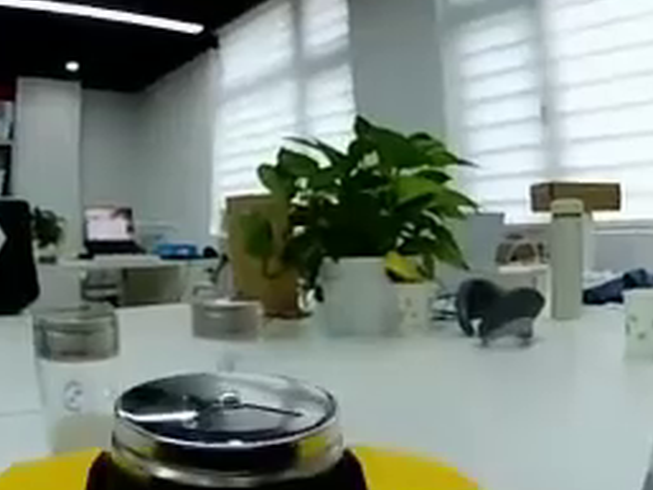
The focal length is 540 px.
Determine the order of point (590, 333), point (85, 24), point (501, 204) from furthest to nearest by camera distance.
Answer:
point (85, 24) > point (501, 204) > point (590, 333)

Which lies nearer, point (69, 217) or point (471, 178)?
point (471, 178)

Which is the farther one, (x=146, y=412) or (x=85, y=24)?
(x=85, y=24)

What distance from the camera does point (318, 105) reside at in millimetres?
3368

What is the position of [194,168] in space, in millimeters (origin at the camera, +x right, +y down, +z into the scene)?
(-1144, -665, 4517)

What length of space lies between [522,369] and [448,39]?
2.35 m

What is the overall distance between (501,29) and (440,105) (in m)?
0.52

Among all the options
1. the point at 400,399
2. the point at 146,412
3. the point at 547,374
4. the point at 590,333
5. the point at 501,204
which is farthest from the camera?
the point at 501,204

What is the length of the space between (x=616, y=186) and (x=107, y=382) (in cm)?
168.6

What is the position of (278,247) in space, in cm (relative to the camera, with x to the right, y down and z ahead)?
(-7.9, 0.4, 87.8)

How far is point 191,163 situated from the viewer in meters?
4.58

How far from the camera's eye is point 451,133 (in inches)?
103.50

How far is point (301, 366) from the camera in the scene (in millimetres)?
679

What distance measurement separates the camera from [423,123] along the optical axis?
2.75m

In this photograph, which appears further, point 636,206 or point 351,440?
point 636,206

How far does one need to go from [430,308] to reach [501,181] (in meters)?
1.76

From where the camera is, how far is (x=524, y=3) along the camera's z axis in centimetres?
225.9

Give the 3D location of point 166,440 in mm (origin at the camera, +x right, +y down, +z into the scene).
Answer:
(-26, 33, 83)

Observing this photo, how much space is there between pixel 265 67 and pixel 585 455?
12.380 feet

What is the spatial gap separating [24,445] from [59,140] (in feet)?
16.39

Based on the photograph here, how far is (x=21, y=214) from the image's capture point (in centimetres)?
104.0

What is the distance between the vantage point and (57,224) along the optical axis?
2.94 meters

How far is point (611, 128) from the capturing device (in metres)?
2.02
